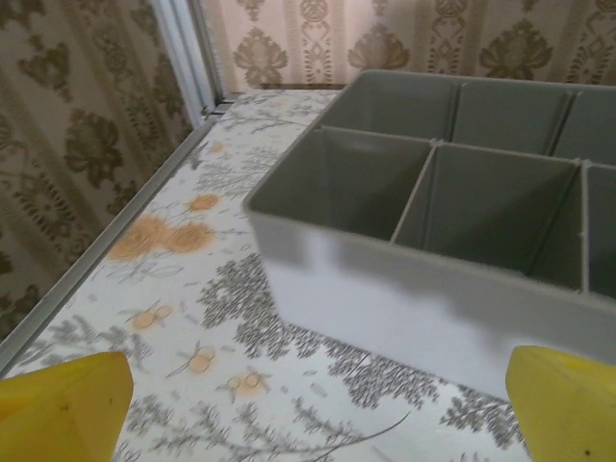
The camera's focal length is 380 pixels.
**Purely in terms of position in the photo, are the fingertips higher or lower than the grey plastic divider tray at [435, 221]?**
lower

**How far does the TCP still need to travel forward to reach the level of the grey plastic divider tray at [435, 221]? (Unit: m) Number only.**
0.122

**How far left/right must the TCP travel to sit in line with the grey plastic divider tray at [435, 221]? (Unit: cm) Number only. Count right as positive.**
6.7

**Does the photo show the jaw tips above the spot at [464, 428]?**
yes

